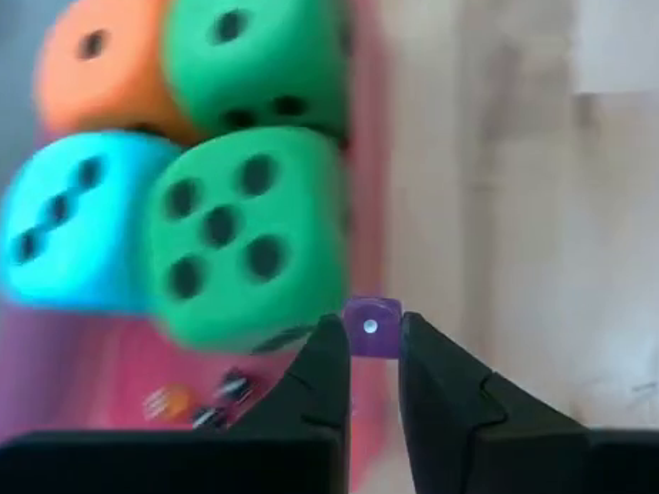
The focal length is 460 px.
First claim: the tiny purple die at (373, 313) is nearer the camera than the green die at (246, 237). Second claim: the green die at (246, 237) is nearer the camera than the tiny purple die at (373, 313). Which is false, the second claim or the first claim?
Answer:
the second claim
If only a small patch of counter is free, is the green die at (246, 237) the worse one to put there rather than the tiny purple die at (373, 313)?
Answer:
yes
If the picture were flipped upside down, would the tiny purple die at (373, 313) be below the orange die at (99, 77)?
Answer:
no
From the camera's view, can you rule out the tiny purple die at (373, 313) being to the left of the green die at (246, 237)?
Answer:
yes
Does the orange die at (99, 77) appear somewhere other than right of the photo's centre?
Answer:
yes
To push the green die at (246, 237) toward the tiny purple die at (373, 313), should I put my hand on the right or left side of the green die at (246, 237), as seen from the camera?
Answer:
left
